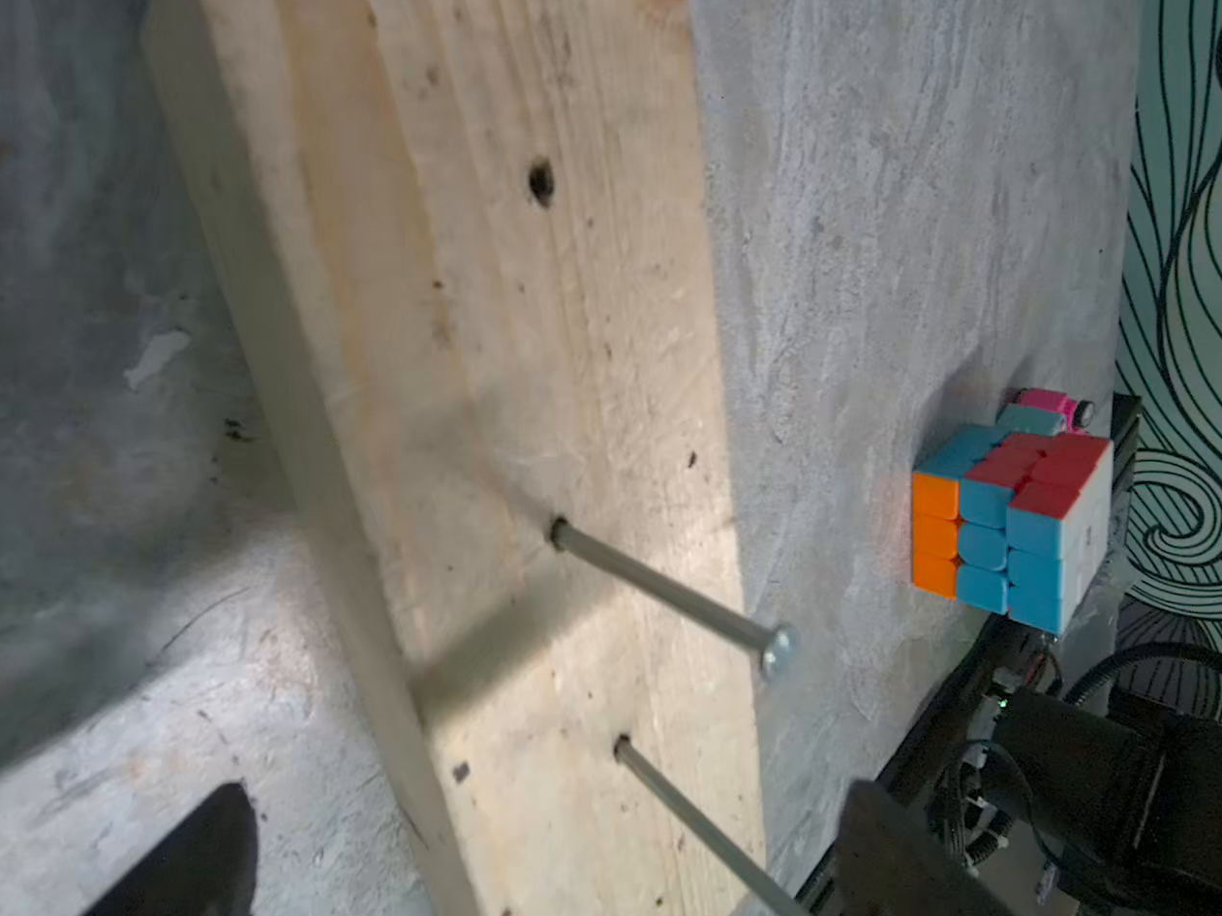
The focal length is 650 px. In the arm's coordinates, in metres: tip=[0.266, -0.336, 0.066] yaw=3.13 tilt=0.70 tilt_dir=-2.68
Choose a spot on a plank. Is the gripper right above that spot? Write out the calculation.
Plank: at (482, 296)
Where the gripper would land: (489, 753)
Offset right in the image ≈ -0.002 m
Offset up in the image ≈ 0.068 m
Image right, in the arm's axes = (cos(yaw), sin(yaw)) = (cos(3.13), sin(3.13)) = (-1.000, 0.012)
Image up, in the arm's axes = (-sin(yaw), cos(yaw)) = (-0.012, -1.000)
Move = offset right * image right + offset up * image up = -0.002 * (-1.000, 0.012) + 0.068 * (-0.012, -1.000) = (0.001, -0.068) m
Goal = tip + move = (0.266, -0.336) + (0.001, -0.068) = (0.267, -0.404) m
Length of the move = sqrt(0.001^2 + (-0.068)^2) = 0.068 m
Lined up (within 0.02 m)? 0.068 >= 0.02, so no
